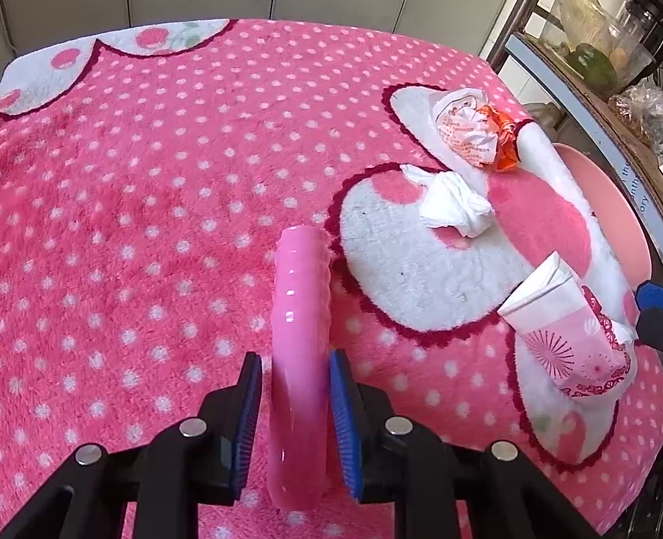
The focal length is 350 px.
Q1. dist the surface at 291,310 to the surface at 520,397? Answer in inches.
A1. 5.0 in

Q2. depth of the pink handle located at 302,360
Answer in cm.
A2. 11.9 cm

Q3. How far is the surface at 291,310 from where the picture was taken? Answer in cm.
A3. 12.8 cm

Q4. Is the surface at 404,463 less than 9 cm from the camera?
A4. yes

